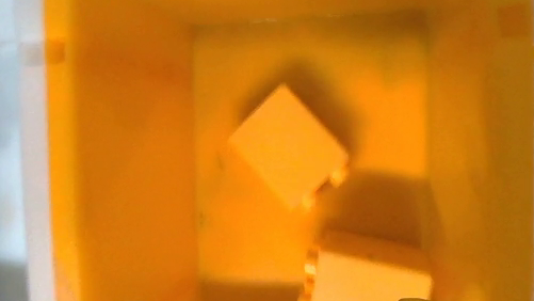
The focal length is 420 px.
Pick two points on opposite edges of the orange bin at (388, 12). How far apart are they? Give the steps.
Physical span ≈ 12.2 cm
Edges: (51, 161), (532, 161)
Span in pixels = 532 − 51 = 481 px
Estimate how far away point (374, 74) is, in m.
0.166
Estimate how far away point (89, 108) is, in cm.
12.1
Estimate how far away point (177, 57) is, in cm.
17.0
